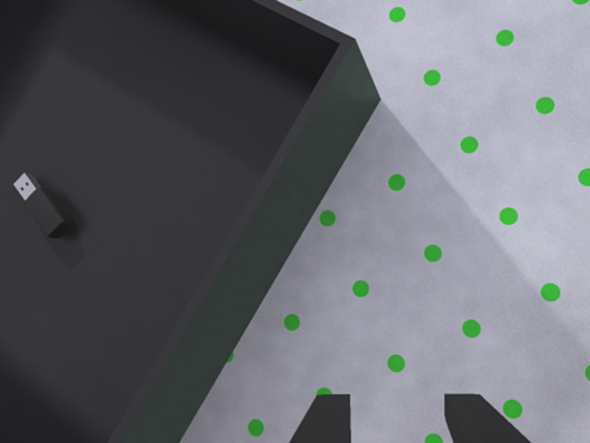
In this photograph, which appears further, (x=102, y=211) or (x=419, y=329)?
(x=102, y=211)

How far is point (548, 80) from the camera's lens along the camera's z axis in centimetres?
21.5

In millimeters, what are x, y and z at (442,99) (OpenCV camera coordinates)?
(64, -52, 227)

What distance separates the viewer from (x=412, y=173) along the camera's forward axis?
0.745ft

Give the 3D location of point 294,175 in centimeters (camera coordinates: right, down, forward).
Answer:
(0.0, -1.7, 19.5)

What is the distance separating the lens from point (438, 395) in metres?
0.214

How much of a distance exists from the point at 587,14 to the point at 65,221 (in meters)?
0.249

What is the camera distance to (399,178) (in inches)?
8.99

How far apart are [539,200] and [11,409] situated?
26.2 centimetres

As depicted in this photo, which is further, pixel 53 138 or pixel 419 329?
pixel 53 138

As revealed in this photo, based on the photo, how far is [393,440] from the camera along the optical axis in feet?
0.712

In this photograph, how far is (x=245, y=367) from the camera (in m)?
0.239

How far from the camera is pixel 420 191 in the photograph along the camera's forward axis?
8.86 inches

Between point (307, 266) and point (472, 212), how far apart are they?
0.243 feet

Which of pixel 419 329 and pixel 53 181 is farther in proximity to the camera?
pixel 53 181

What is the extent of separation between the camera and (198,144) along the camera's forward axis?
0.838 ft

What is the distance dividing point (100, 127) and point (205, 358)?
0.428 feet

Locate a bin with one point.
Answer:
[136,196]
